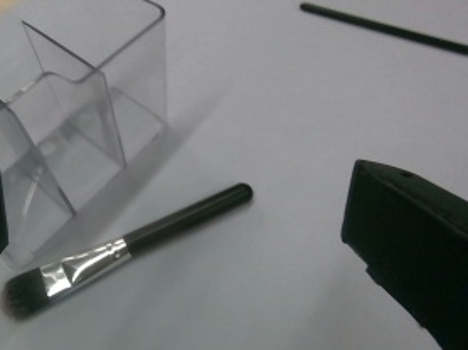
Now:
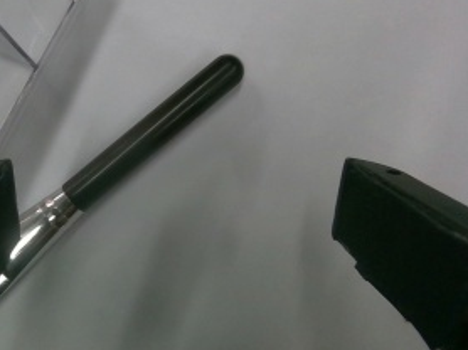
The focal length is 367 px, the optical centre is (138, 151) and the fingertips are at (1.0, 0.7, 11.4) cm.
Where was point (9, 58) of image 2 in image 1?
[112, 157]
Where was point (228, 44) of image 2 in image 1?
[247, 178]
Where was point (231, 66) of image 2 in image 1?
[245, 190]
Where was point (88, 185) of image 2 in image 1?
[139, 239]
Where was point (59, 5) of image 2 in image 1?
[148, 136]
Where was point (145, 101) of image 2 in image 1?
[187, 200]
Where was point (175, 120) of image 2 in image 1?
[204, 213]
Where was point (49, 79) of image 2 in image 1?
[130, 175]
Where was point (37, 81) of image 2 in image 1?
[123, 174]
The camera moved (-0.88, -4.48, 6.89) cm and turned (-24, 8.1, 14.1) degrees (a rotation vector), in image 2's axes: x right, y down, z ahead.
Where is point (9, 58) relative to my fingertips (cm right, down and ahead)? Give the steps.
Match in image 1: (112, 157)
Lens distortion: small
Corrected for the turn = (112, 157) rotated by (24, -8.1, -14.1) degrees = (36, 9)
Parallax in y = 9 - 58 = -49 px
Pixels from centre = 9 - 151 = -142 px
Depth = (focal length * move down - pixels from centre * move ahead) / parallax = (367 * (-4.48) - (-142) * 6.89) / (-49) = (-1644.16 - (-978.38)) / (-49) = -665.78 / (-49) = 13.6 cm
Right of the camera = (x - centre x) * depth / focal length = (9 - 138) * 13.6 / 367 = -4.8 cm
Down from the camera = (y - centre y) * depth / focal length = (58 - 151) * 13.6 / 367 = -3.4 cm
From the fingertips = (right, down, depth) - fingertips = (-4.8, -3.4, 13.6) - (1.0, 0.7, 11.4) = (-5.8, -4.1, 2.2) cm
Is that point where the fingertips would close? no
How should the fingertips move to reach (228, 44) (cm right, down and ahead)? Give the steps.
Match in image 1: (247, 178)
Lens distortion: small
Corrected for the turn = (247, 178) rotated by (24, -8.1, -14.1) degrees = (182, -1)
Parallax in x = 182 - 228 = -46 px
Pixels from centre = 182 - 138 = 44 px
Depth = (focal length * move right - pixels from centre * move ahead) / parallax = (367 * (-0.88) - 44 * 6.89) / (-46) = (-322.96 - 303.16) / (-46) = -626.12 / (-46) = 13.6 cm
Right of the camera = (x - centre x) * depth / focal length = (228 - 138) * 13.6 / 367 = 3.3 cm
Down from the camera = (y - centre y) * depth / focal length = (44 - 151) * 13.6 / 367 = -4.0 cm
From the fingertips = (right, down, depth) - fingertips = (3.3, -4.0, 13.6) - (1.0, 0.7, 11.4) = (2.3, -4.7, 2.2) cm
Is that point where the fingertips would close? no
